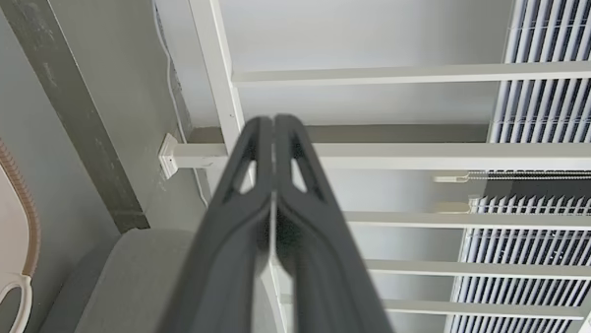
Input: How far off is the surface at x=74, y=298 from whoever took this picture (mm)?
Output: 710 millimetres
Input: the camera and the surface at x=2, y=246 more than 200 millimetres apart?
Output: yes
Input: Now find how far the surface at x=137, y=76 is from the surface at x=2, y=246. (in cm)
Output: 47 centimetres
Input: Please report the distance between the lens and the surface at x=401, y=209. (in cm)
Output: 129 centimetres
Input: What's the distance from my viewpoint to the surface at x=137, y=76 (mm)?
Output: 897 millimetres
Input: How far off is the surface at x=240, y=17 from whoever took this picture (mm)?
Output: 1048 millimetres
